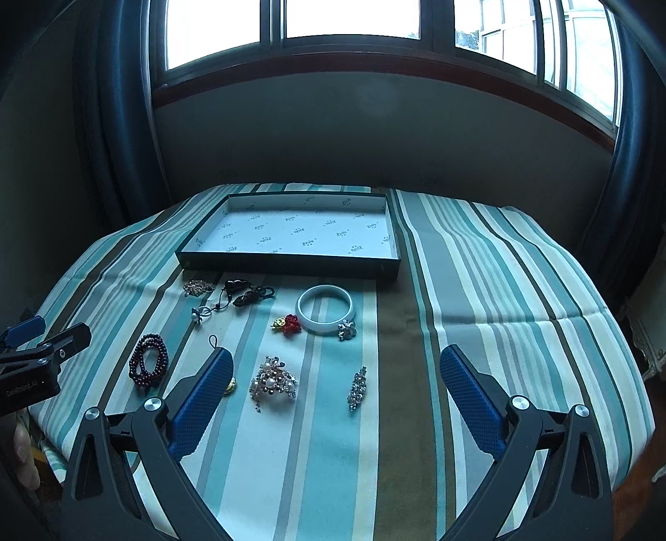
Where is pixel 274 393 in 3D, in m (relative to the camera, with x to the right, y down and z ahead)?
(-0.057, 0.107, 0.217)

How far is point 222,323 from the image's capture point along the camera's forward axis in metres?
0.279

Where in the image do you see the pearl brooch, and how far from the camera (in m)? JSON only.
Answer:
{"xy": [273, 382], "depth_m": 0.206}

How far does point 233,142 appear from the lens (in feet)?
2.541

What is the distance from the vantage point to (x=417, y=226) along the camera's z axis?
46.9cm

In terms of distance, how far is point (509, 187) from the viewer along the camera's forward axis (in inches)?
29.52

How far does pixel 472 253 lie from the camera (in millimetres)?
380

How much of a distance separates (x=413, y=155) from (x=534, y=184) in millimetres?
514

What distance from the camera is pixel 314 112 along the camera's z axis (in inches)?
27.30

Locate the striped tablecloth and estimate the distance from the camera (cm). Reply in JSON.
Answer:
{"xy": [479, 300], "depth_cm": 30.1}

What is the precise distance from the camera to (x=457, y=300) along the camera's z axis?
0.303 meters

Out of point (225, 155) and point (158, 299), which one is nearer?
point (158, 299)

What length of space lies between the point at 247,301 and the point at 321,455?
7.65 inches

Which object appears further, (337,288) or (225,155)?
(225,155)

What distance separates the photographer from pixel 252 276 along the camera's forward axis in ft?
1.118

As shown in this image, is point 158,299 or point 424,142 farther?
point 424,142

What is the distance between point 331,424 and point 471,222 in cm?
50.1

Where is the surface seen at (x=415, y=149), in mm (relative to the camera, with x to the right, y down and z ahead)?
(265, -429, 737)

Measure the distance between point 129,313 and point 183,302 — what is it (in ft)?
0.328
